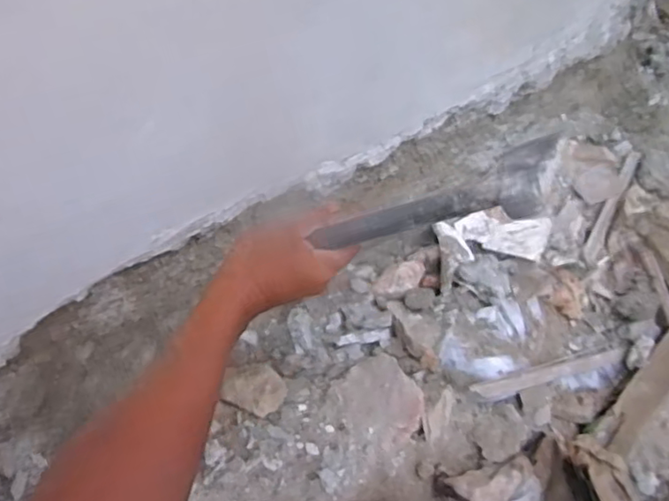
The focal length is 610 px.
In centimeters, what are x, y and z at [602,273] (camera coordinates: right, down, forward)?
(35.4, 3.1, 81.4)

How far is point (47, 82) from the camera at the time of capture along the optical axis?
43.3 centimetres

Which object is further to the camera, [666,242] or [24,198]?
[666,242]

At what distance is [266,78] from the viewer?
0.550 meters

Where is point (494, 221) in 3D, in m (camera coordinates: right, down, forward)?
(0.216, -0.038, 0.831)

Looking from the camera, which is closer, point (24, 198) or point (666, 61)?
point (24, 198)

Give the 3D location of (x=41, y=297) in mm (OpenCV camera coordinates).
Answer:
(-267, 43, 556)

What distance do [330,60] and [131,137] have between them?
7.94 inches

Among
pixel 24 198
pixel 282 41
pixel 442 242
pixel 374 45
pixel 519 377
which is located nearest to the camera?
pixel 24 198

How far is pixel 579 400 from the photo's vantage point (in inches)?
29.64

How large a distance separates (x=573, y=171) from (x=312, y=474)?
0.574 metres

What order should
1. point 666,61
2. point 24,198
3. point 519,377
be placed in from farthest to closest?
point 666,61 → point 519,377 → point 24,198

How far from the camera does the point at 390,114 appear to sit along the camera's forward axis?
0.703 metres

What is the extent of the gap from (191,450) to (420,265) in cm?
49.0

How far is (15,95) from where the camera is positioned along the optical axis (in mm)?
425

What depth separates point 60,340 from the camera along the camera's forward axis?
0.634 metres

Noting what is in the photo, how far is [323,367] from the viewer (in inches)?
29.27

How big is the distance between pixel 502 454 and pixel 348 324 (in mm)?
240

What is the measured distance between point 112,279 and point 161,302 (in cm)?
7.9

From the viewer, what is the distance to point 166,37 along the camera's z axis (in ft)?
1.545

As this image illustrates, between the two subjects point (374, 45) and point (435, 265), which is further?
point (435, 265)

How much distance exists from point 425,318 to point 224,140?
1.131 ft

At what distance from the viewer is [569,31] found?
0.825 metres
